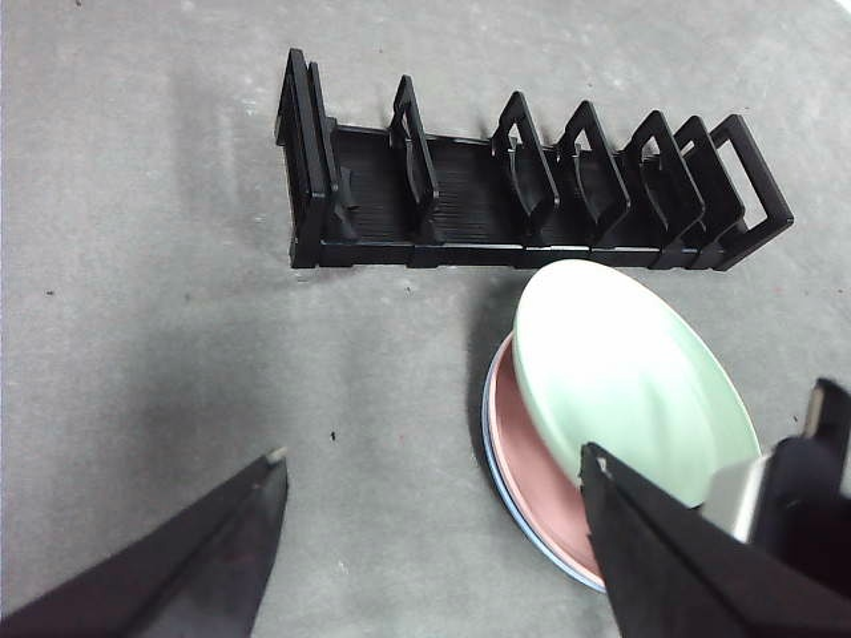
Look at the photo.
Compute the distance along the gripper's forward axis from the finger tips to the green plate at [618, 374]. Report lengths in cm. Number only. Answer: 26.5
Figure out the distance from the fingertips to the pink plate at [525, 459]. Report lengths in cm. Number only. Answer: 28.0
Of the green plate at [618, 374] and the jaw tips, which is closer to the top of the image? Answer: the green plate at [618, 374]
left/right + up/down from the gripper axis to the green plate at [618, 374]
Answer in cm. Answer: right by 12.3; down by 10.7
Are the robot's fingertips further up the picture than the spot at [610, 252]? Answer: no
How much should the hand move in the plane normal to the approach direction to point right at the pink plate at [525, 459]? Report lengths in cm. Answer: right by 5.7; down by 15.0
